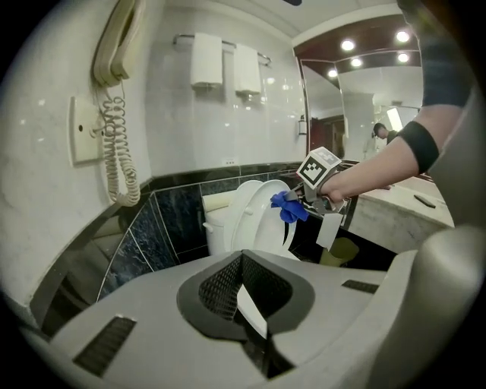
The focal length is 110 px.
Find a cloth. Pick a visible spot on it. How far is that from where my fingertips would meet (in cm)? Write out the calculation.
Where the fingertips would meet: pixel (248, 245), depth ≈ 11.0 cm
Cloth: pixel (288, 207), depth ≈ 36.4 cm
Forward = object depth − fingertip depth = 36.4 − 11.0 = 25.4 cm
Right of the fingertips ≈ 15.2 cm
Down from the fingertips ≈ -0.7 cm
Total distance = √(forward² + right² + down²) = √(25.4² + 15.2² + (-0.7)²) = 29.6 cm
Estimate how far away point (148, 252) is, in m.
0.249
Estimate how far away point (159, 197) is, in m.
0.491
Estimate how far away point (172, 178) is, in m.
0.504
